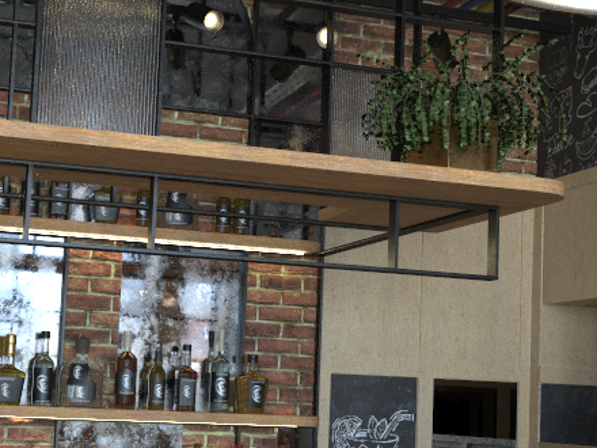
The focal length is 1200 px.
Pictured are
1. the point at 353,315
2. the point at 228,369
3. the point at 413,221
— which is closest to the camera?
the point at 413,221

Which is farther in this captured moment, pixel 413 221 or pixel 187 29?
pixel 187 29

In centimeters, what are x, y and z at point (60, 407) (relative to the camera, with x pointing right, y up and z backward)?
(-88, -68, -436)

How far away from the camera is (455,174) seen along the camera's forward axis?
3.29 m

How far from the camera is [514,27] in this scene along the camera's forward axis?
5.21 meters

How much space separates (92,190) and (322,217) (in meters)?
1.10

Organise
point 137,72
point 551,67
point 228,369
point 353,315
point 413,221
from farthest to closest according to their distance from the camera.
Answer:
point 551,67 > point 353,315 > point 228,369 > point 413,221 > point 137,72

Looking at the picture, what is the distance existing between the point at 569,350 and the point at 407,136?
228 cm

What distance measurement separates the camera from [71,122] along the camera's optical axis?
3.23 metres

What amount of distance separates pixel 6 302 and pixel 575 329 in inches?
96.8

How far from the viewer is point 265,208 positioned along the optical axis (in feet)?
16.2

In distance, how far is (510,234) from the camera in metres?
5.32

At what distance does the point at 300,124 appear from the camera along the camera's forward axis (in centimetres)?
501

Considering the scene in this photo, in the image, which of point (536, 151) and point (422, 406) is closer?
point (422, 406)

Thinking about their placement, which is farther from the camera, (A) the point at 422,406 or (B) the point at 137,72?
(A) the point at 422,406

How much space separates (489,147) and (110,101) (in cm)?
106

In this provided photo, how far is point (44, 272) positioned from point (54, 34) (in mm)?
1531

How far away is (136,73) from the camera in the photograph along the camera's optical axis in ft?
10.9

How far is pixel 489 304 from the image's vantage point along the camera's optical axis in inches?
206

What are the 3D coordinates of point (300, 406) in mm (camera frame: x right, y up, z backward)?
(9, -749, -4877)

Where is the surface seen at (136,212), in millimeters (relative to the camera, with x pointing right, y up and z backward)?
(-635, 44, -4656)

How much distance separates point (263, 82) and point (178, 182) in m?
1.65

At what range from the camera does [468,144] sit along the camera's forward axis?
333cm
